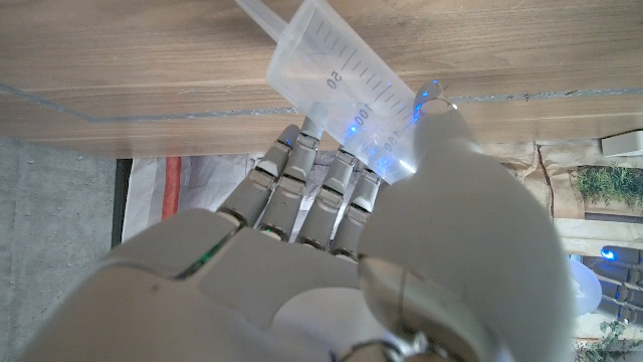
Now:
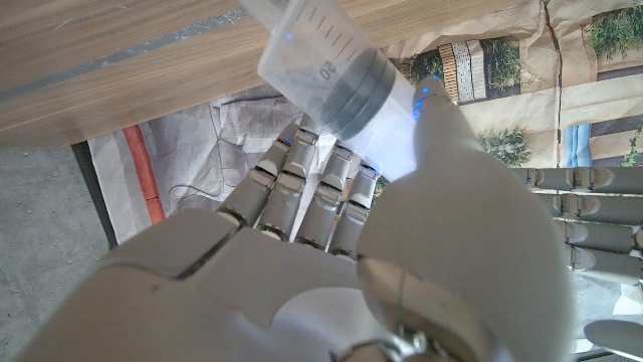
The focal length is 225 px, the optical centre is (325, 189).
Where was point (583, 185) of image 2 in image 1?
hidden
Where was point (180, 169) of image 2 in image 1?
[203, 203]
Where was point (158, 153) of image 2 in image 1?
[189, 184]
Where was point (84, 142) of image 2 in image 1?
[130, 159]
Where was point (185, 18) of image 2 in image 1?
[265, 104]
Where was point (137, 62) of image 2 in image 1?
[213, 119]
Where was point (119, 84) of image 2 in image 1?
[189, 129]
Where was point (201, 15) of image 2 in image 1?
[277, 104]
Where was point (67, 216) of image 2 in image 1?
[87, 220]
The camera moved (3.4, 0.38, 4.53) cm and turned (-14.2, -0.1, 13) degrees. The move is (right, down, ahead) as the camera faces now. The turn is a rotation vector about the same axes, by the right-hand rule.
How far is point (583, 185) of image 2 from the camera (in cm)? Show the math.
Same point in image 1: hidden, so can't triangulate
Depth: about 17.1 cm
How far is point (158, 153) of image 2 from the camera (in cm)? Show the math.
Same point in image 1: (189, 184)
Lens distortion: small
Without the rotation = (189, 184) rotated by (14.2, 0.1, -13) degrees = (183, 159)
Parallax in x = 183 - 158 = 25 px
Pixels from centre = 183 - 325 = -142 px
Depth = (focal length * move right - pixels from centre * move ahead) / parallax = (225 * 3.4 - (-142) * 4.53) / 25 = (765 - (-643.26)) / 25 = 1408.26 / 25 = 56.3 cm
